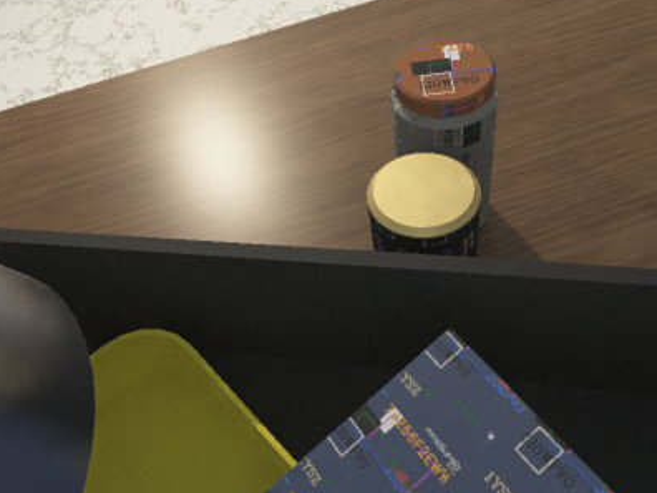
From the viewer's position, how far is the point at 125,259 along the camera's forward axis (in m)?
0.398

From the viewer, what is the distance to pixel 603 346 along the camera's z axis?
1.262ft

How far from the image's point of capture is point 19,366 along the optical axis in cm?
28.5

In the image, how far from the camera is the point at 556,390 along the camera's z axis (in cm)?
42.8

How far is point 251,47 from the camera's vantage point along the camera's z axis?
2.310ft

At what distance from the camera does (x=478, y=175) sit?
0.461 meters

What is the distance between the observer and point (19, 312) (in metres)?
0.304

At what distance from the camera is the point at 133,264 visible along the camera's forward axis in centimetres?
40.1

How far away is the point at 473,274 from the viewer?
35.1 centimetres
